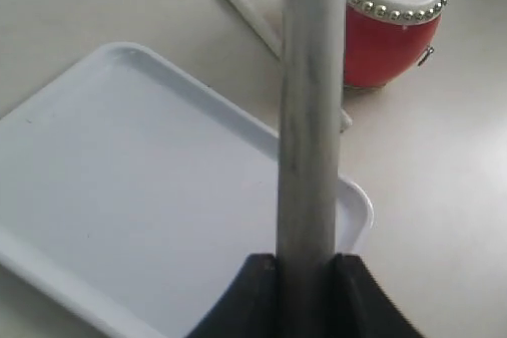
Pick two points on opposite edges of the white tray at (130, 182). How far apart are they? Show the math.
Real span ≈ 19.4 cm
Edge pixels: (56, 300), (200, 83)
Apparent span = √((200 - 56)² + (300 - 83)²) = 260 px
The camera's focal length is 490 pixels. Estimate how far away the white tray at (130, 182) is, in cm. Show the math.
Depth = focal length · real span / apparent span = 490 · 19.4 / 260 = 36.6 cm
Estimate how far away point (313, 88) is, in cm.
10.5
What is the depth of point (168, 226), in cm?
34.9
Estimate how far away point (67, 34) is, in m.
0.41
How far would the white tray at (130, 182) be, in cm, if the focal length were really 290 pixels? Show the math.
Depth = focal length · real span / apparent span = 290 · 19.4 / 260 = 21.6 cm
